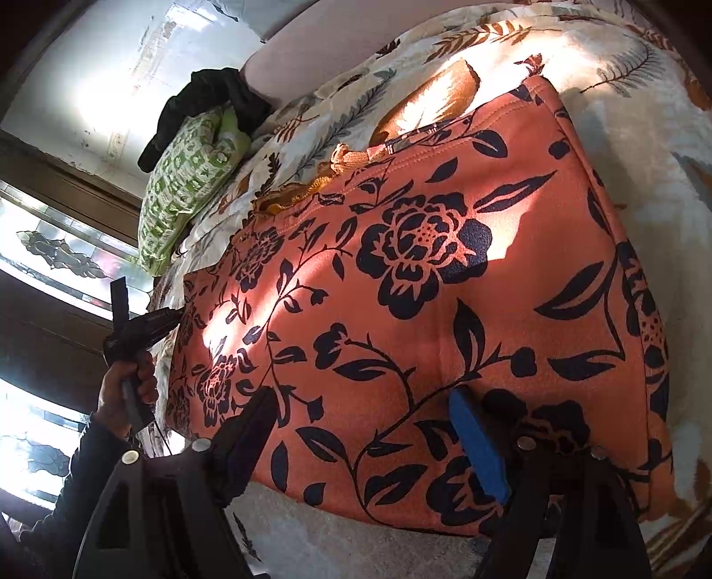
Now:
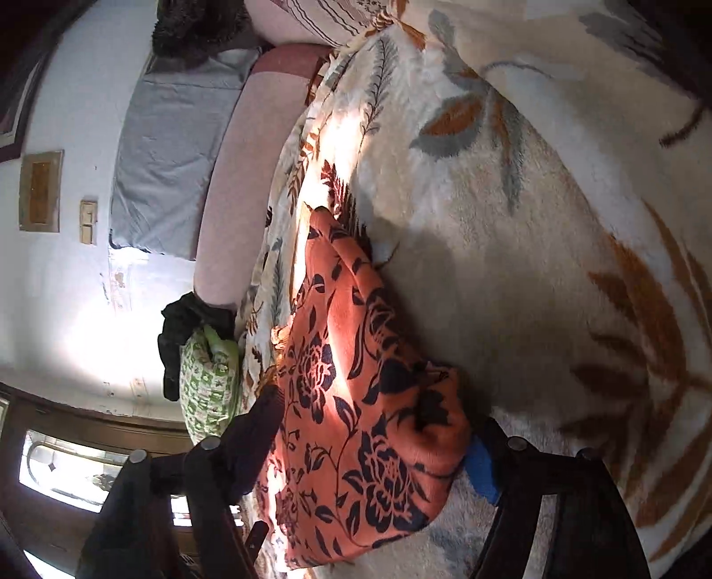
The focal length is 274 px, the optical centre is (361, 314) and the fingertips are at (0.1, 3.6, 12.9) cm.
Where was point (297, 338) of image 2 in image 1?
[396, 177]
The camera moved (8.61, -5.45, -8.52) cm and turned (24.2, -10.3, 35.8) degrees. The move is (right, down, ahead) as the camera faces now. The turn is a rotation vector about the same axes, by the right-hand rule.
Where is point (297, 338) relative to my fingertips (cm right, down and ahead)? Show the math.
In image 1: (396, 177)
Lens distortion: small
With the camera's turn undone = (396, 177) rotated by (-24.2, 10.3, -35.8) degrees = (392, 286)
Parallax in x = 392 - 297 = 95 px
Pixels from centre = 392 - 361 = 31 px
Depth = (focal length × move right - pixels from centre × move ahead) / parallax = (274 × 8.61 - 31 × (-8.52)) / 95 = (2359.14 - (-264.12)) / 95 = 2623.26 / 95 = 27.6 cm
Right of the camera = (x - centre x) × depth / focal length = (297 - 361) × 27.6 / 274 = -6.4 cm
Down from the camera = (y - centre y) × depth / focal length = (338 - 314) × 27.6 / 274 = 2.4 cm
Offset = (right, down, depth) - fingertips = (-6.4, 2.4, 27.6) - (0.1, 3.6, 12.9) = (-6.5, -1.2, 14.7) cm
Between the fingers? no
